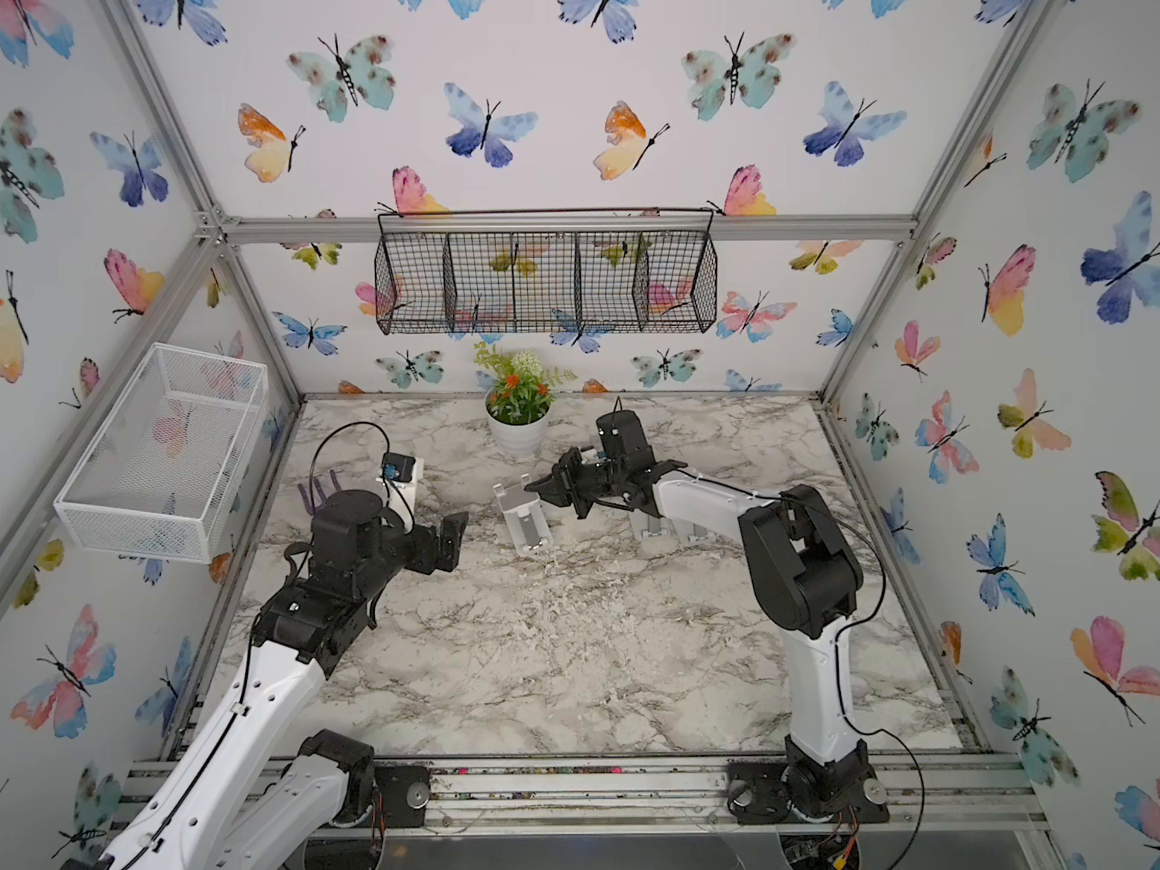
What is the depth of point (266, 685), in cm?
47.8
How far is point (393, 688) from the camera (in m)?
0.850
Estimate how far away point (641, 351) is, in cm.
119.7
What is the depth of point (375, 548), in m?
0.582
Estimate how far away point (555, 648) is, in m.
0.888
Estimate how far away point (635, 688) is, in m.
0.850
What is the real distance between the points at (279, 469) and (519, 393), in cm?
55.8
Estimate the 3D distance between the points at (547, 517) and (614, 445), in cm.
27.4
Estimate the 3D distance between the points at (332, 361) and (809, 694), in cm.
104.7
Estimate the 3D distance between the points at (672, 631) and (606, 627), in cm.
10.7
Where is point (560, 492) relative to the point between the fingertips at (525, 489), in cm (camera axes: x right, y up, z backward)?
5.6, 0.0, 6.1
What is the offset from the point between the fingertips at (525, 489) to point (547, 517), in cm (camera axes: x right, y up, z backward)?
4.0, -6.0, -10.3
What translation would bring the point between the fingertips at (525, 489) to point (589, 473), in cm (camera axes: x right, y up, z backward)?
10.0, 2.9, 7.5
